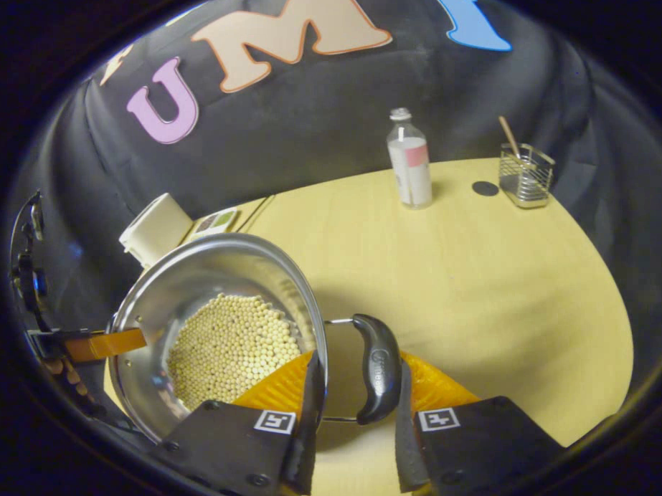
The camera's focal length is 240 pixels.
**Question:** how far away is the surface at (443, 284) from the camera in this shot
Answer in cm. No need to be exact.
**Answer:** about 26 cm

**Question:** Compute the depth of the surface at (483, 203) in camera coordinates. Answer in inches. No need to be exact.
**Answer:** about 13 in

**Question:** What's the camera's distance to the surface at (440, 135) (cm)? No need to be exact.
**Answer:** about 42 cm

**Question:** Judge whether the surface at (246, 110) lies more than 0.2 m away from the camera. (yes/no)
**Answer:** yes

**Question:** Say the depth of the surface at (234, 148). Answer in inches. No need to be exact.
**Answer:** about 19 in

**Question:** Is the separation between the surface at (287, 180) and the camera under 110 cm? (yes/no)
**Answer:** yes

